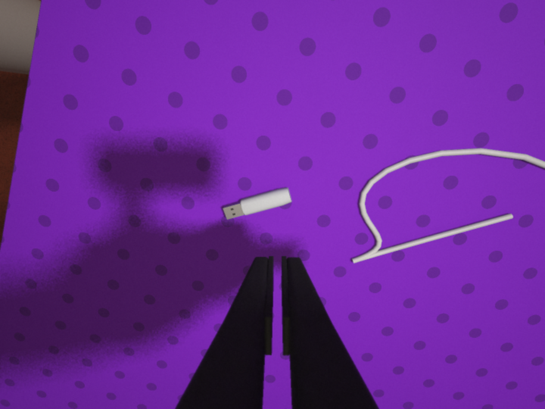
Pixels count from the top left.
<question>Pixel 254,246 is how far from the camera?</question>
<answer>7.8 in</answer>
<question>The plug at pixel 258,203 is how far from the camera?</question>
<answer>7.0 in</answer>
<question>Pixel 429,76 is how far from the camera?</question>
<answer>6.2 in</answer>
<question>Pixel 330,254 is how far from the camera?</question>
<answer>7.8 in</answer>
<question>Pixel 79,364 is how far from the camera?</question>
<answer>9.5 in</answer>
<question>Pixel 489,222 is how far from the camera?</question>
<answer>7.1 in</answer>
